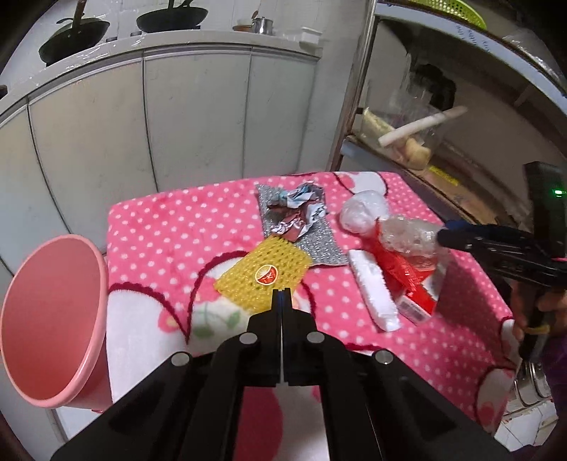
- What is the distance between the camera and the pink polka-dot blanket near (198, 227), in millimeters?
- 239 millimetres
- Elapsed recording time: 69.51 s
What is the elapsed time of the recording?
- The elapsed recording time is 69.51 s.
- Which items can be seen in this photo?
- Yellow cloth, grey textured sheet, crumpled wrapper, clear plastic, red and white box, white packet, tub, woks, black gripper
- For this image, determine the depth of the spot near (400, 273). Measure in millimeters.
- 197 millimetres
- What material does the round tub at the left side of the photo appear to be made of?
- The round tub appears to be made of plastic.
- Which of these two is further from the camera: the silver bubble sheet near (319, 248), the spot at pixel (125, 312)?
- The silver bubble sheet near (319, 248)
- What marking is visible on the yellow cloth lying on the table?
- The yellow cloth bears a round red marking.
